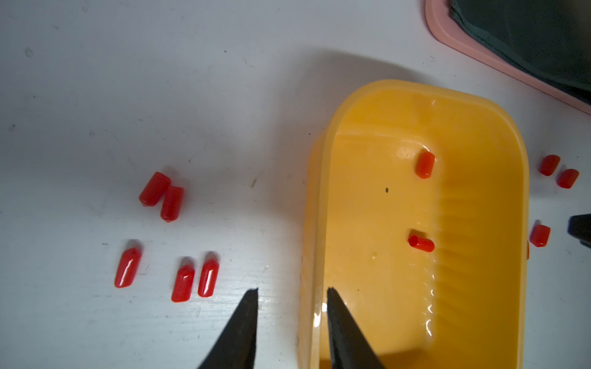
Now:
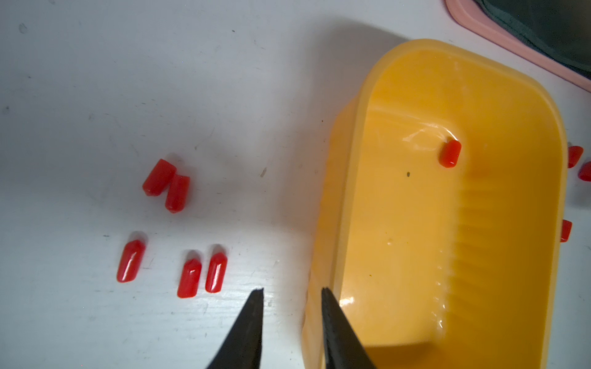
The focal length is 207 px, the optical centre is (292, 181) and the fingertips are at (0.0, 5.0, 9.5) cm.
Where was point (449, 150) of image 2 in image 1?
[424, 163]
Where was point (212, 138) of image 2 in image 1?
[205, 152]
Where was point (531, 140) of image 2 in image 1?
[499, 154]
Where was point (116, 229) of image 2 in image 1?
[114, 238]
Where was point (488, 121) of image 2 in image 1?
[460, 136]
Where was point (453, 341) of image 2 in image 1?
[442, 345]
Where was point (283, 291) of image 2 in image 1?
[273, 295]
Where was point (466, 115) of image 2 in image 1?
[437, 132]
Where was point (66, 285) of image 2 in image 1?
[66, 290]
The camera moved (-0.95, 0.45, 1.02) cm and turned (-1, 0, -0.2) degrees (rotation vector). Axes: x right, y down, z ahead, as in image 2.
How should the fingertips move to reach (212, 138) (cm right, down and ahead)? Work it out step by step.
Same point in image 1: (205, 152)
Lens distortion: small, but non-square pixels can throw off triangulation
Depth: about 15.1 cm
Right of the camera: about -5.9 cm
Down from the camera: about -2.9 cm
From the fingertips = (right, down, depth) - fingertips = (-5.9, -2.9, 15.1) - (0.0, 5.0, 9.5) = (-5.9, -7.9, 5.6) cm
Between the fingers? no
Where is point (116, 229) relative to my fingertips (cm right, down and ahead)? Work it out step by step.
Same point in image 1: (114, 238)
Lens distortion: small
Corrected for the turn = (114, 238) rotated by (1, 0, 0.2) degrees = (115, 234)
Shift in y = 234 - 229 = 5 px, too small to triangulate
Depth: about 13.8 cm
Right of the camera = (x - centre x) * depth / focal length = (116 - 292) * 13.8 / 207 = -11.7 cm
Down from the camera = (y - centre y) * depth / focal length = (229 - 181) * 13.8 / 207 = 3.2 cm
From the fingertips = (right, down, depth) - fingertips = (-11.7, 3.2, 13.8) - (0.0, 5.0, 9.5) = (-11.7, -1.8, 4.3) cm
Between the fingers? no
